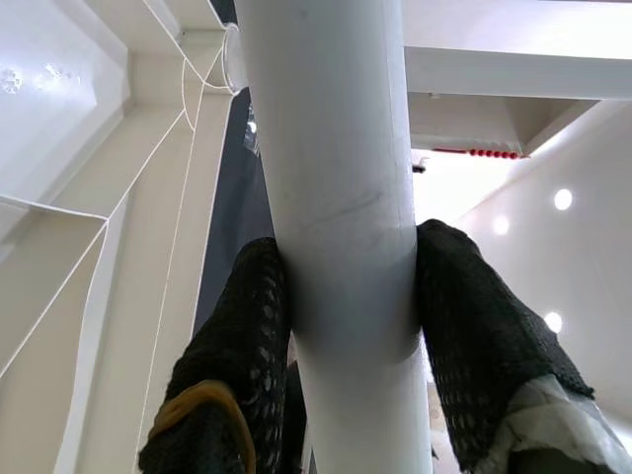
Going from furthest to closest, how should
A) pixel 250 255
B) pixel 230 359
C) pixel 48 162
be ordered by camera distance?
pixel 48 162, pixel 250 255, pixel 230 359

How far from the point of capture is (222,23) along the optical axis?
0.313 m

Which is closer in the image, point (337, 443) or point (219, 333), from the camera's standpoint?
point (219, 333)

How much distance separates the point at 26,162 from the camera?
0.656 feet

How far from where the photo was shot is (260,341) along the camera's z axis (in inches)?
2.60

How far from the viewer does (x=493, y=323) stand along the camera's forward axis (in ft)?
0.201

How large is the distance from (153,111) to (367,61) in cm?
24.7

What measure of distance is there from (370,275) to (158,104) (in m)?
0.256

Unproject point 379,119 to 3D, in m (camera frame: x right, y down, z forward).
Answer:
(0.012, -0.021, 0.074)

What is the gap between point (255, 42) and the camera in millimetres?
74

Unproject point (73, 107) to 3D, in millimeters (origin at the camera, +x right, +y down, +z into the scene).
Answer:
(-138, -72, 228)

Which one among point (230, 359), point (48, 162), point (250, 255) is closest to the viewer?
point (230, 359)

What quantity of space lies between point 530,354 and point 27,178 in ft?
0.762

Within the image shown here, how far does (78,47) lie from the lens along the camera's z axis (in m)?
0.224

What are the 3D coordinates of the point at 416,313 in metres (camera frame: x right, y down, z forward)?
(0.022, 0.018, 0.087)

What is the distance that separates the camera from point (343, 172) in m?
0.074

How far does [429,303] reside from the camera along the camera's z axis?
0.265ft

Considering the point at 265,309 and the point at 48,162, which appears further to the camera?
the point at 48,162

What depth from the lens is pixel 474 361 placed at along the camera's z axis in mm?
61

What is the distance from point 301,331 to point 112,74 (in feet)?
0.792

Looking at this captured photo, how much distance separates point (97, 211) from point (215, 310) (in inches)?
6.93

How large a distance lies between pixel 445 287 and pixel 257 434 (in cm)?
4.2

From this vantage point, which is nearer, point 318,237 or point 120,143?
point 318,237
